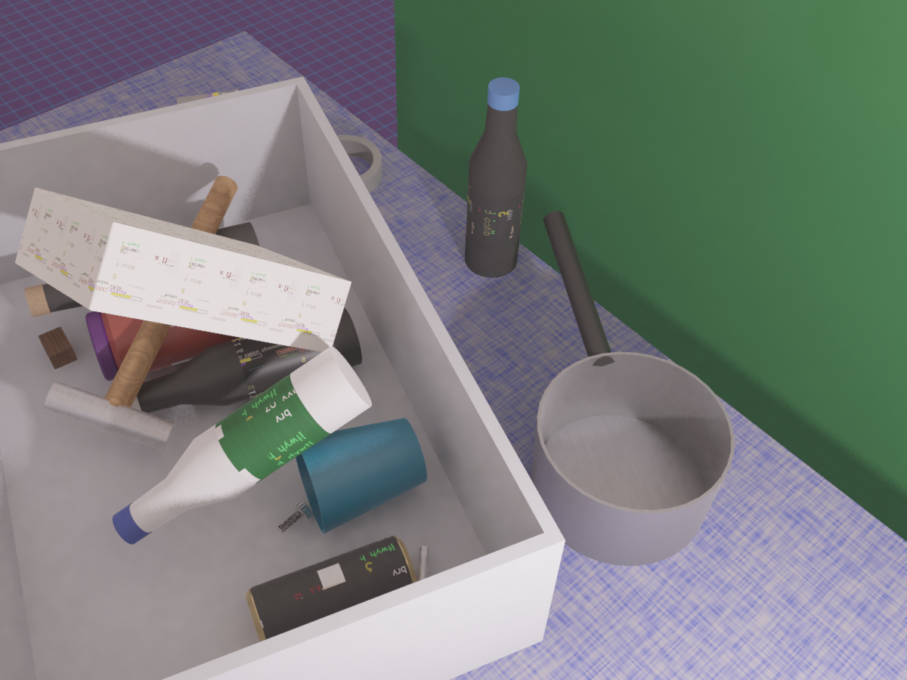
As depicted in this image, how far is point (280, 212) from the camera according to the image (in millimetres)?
1139

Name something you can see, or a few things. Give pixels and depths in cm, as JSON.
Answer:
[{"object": "bottle", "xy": [252, 443], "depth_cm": 77.7}]

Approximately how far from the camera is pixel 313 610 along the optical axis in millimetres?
769

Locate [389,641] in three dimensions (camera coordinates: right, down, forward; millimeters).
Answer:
(-45, 212, 681)

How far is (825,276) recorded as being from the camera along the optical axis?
116.7 cm

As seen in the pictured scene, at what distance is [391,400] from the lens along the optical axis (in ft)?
3.163

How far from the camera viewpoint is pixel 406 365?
3.053ft

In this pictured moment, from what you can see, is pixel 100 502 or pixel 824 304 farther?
pixel 824 304

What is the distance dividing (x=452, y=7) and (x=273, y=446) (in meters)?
0.913

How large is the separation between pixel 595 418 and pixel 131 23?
2564 mm

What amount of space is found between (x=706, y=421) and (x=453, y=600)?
0.329 metres

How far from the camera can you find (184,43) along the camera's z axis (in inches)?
115.30

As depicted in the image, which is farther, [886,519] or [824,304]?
[886,519]

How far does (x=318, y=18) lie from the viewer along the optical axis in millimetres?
3037

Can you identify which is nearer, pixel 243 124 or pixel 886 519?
pixel 243 124

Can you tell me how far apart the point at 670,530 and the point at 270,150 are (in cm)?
59.3

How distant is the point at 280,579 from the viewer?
0.785 metres

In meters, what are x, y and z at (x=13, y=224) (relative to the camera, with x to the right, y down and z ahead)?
(-0.457, -0.120, 1.007)
